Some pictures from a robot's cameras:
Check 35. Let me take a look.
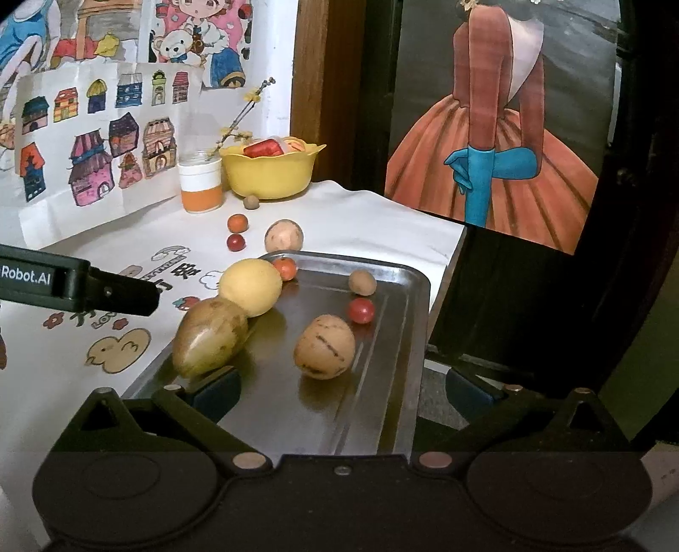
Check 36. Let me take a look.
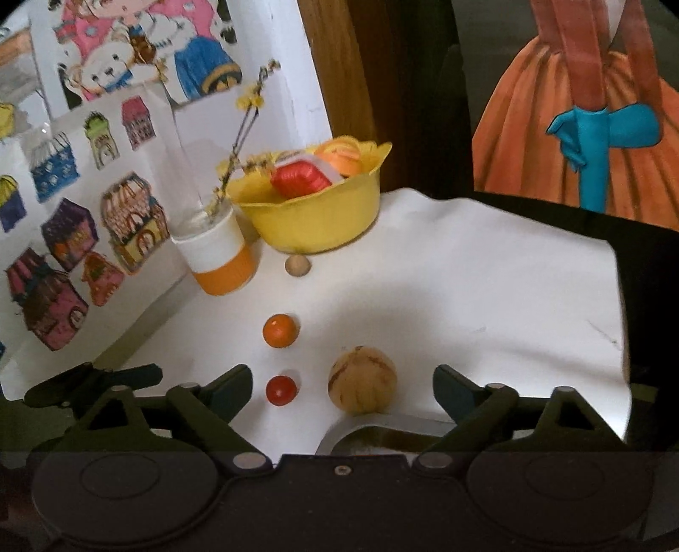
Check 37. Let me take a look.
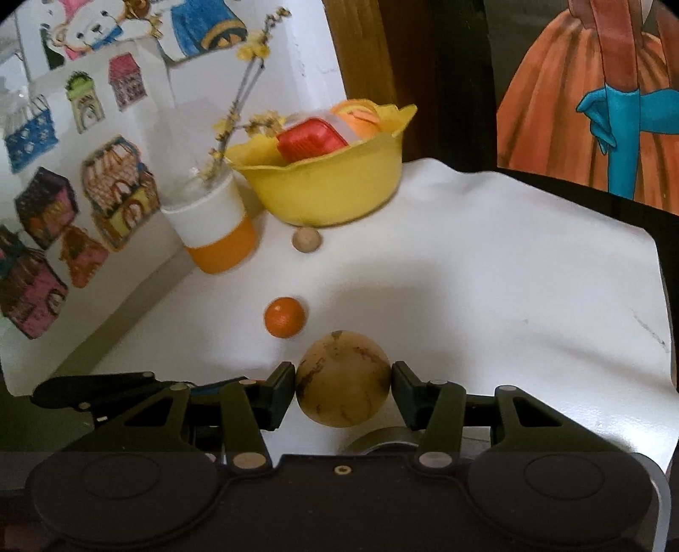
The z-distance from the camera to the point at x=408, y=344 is 0.220 meters.
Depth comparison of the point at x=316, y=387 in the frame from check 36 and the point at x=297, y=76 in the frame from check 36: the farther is the point at x=297, y=76 in the frame from check 36.
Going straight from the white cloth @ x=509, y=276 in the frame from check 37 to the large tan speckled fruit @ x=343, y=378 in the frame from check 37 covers 0.188 meters.
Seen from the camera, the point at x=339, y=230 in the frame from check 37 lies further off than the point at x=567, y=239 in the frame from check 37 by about 0.085 meters.
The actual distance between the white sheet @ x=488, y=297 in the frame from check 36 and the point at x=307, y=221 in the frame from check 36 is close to 0.205 meters.
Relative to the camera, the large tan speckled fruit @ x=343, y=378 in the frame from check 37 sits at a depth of 0.127 meters.
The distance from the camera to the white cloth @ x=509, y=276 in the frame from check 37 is 0.242 meters.
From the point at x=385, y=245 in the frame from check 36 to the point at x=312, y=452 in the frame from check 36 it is 0.259 meters.
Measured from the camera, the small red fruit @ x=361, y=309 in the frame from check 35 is 0.286 meters away.
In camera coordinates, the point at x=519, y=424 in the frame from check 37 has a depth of 0.064 meters.
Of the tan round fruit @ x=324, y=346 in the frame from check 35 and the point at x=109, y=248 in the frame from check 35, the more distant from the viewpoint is the point at x=109, y=248 in the frame from check 35.
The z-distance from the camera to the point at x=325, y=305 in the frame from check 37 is 0.265 meters.
